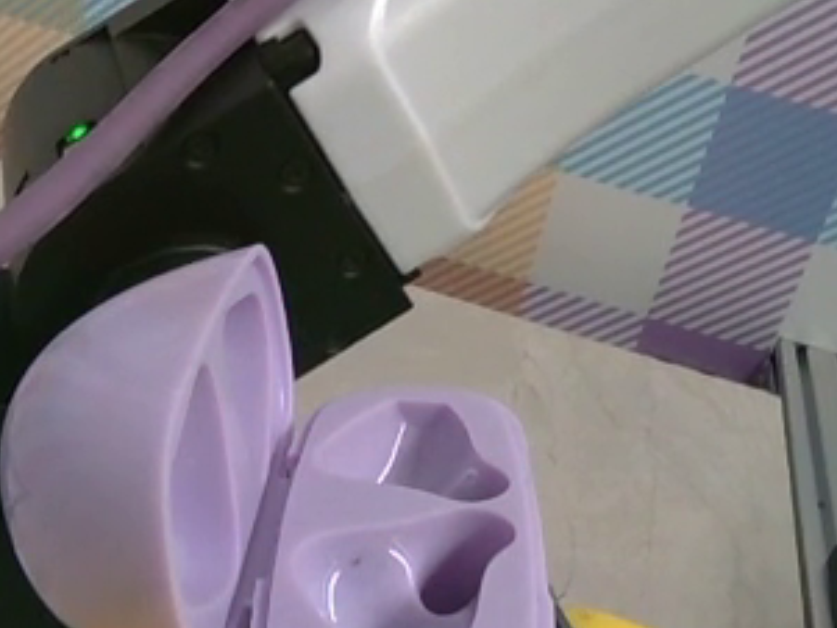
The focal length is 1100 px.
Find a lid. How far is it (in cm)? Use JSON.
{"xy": [145, 437], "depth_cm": 7.1}
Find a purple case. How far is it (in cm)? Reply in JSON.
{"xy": [374, 557], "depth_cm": 7.9}
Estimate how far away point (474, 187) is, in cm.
20.7
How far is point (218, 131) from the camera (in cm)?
18.2
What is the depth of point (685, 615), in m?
0.507
